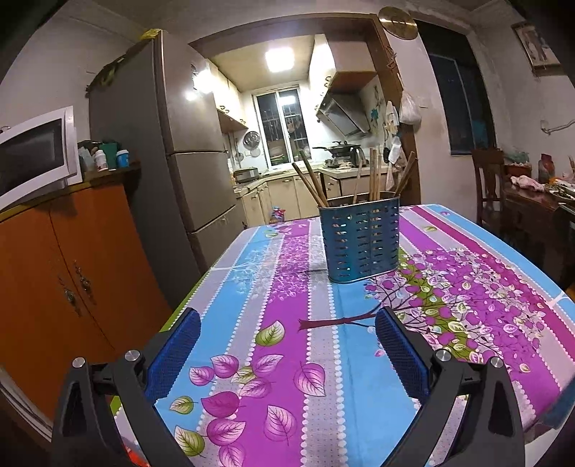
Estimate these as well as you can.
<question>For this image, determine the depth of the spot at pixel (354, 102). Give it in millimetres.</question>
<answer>around 1966 mm</answer>
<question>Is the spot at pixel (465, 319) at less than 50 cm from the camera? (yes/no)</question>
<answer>yes</answer>
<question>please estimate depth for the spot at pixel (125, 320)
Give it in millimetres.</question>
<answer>around 655 mm</answer>
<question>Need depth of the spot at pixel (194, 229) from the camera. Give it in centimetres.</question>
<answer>around 88.9 cm</answer>
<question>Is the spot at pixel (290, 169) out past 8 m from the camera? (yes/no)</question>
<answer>no</answer>
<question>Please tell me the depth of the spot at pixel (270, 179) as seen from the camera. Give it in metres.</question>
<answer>around 3.076 m</answer>
